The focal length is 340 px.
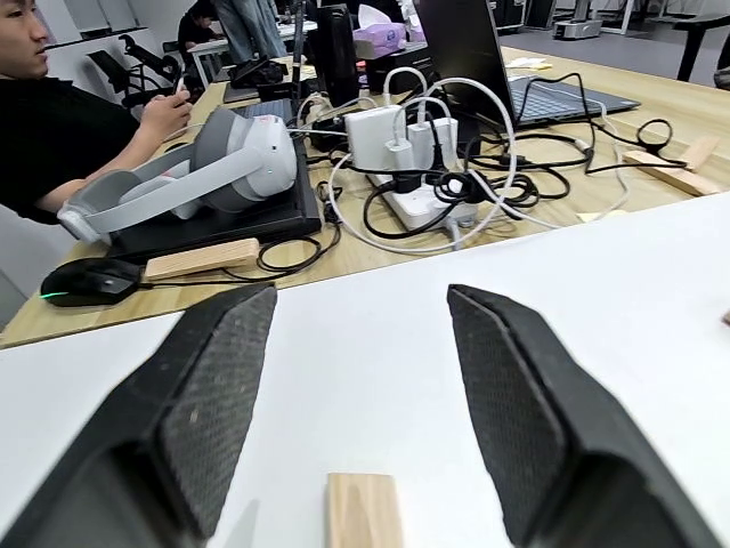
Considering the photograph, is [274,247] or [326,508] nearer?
[326,508]

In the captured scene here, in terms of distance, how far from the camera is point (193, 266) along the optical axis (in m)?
0.362

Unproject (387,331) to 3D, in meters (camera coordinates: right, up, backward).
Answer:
(0.019, -0.039, -0.274)

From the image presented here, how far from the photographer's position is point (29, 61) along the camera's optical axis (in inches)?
26.39

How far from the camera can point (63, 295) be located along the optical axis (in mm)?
347

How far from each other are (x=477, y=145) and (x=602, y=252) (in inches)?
10.82

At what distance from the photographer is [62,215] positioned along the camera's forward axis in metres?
0.367

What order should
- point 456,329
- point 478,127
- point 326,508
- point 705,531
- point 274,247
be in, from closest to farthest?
1. point 705,531
2. point 456,329
3. point 326,508
4. point 274,247
5. point 478,127

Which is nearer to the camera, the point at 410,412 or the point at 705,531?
the point at 705,531

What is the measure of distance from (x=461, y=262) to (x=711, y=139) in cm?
42.4

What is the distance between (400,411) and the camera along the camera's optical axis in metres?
0.223

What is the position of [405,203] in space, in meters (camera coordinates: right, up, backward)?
(0.049, 0.092, -0.397)

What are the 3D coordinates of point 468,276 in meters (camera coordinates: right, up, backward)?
(0.095, 0.006, -0.311)

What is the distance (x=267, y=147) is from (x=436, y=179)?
0.627ft

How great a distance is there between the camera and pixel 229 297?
79 mm

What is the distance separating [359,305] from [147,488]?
251mm

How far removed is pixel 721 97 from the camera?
59.0 cm

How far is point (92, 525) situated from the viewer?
0.046 metres

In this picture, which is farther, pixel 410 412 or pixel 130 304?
pixel 130 304

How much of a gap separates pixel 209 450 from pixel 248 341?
0.025m

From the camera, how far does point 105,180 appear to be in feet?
1.416

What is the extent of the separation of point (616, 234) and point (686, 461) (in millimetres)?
215

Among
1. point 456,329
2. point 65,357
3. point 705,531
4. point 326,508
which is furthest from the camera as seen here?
point 65,357
